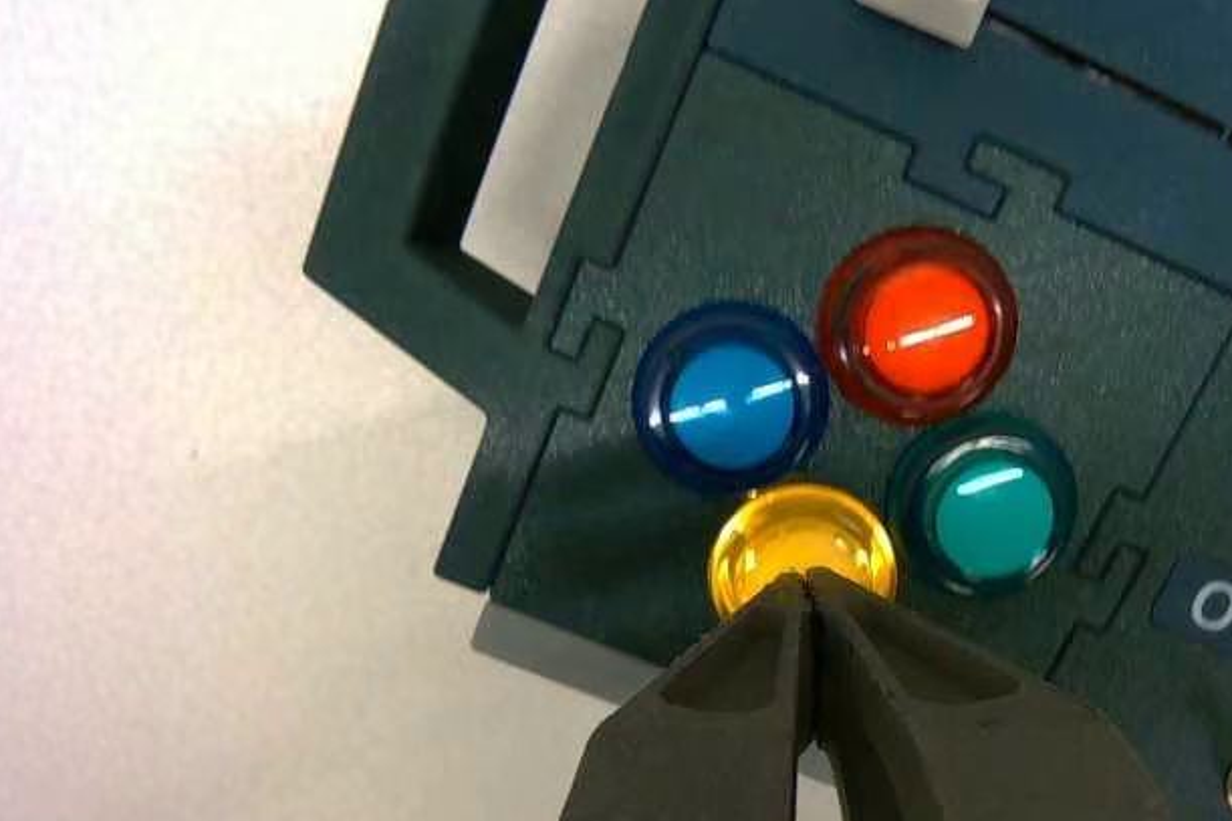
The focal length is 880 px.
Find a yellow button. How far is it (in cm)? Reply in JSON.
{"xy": [803, 537], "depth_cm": 14.9}
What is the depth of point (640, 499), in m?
0.152
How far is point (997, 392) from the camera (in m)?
0.149
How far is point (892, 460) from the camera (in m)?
0.151
